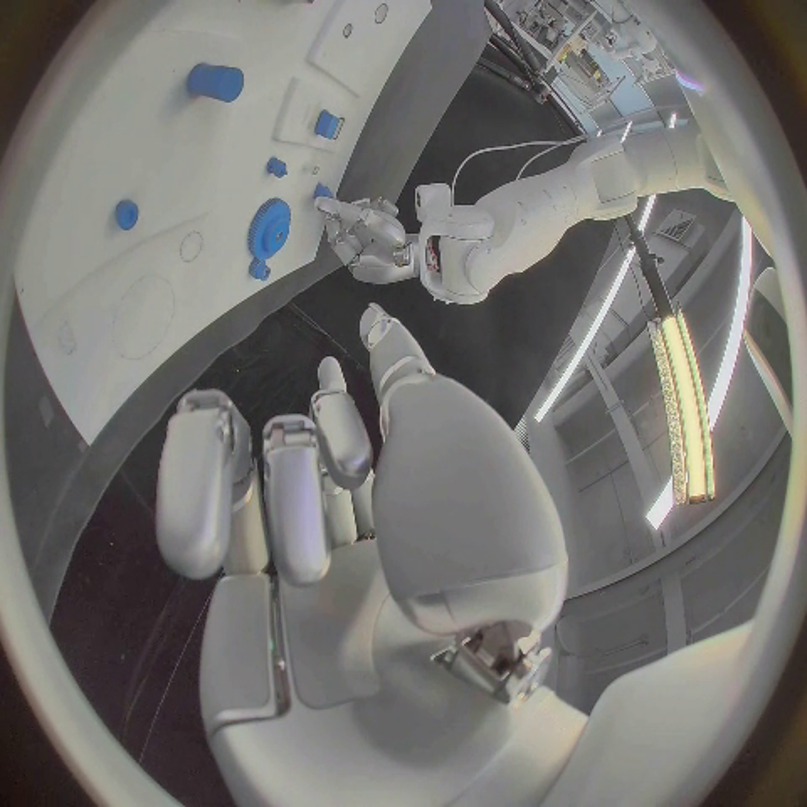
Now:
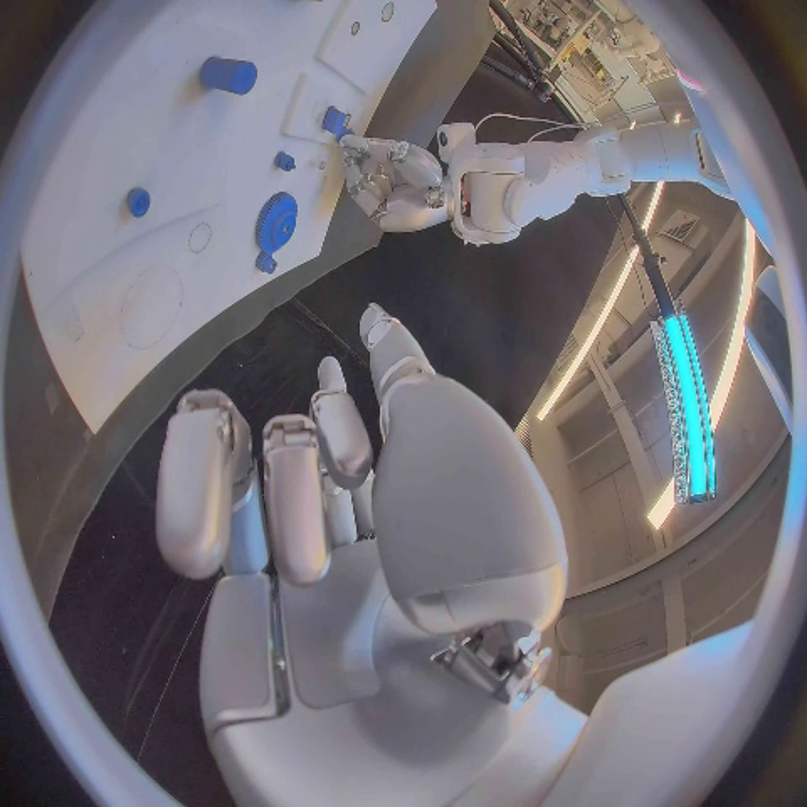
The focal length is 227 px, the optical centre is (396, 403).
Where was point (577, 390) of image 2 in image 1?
[575, 391]
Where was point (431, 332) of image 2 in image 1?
[428, 335]
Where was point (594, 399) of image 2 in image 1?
[592, 399]
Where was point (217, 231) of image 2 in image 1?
[209, 239]
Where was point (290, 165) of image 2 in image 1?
[282, 171]
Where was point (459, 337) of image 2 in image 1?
[456, 339]
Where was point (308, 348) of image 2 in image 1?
[305, 352]
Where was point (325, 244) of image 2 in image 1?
[320, 249]
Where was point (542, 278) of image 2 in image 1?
[539, 279]
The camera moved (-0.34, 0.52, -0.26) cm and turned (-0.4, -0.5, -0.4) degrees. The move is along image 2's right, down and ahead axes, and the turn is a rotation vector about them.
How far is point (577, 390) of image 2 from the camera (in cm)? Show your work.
Match in image 1: (575, 391)
Lens distortion: too large to triangulate
Estimated depth ≈ 223.9 cm
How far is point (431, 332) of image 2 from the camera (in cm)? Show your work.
Match in image 1: (428, 335)
Lens distortion: too large to triangulate
Estimated depth ≈ 104.3 cm
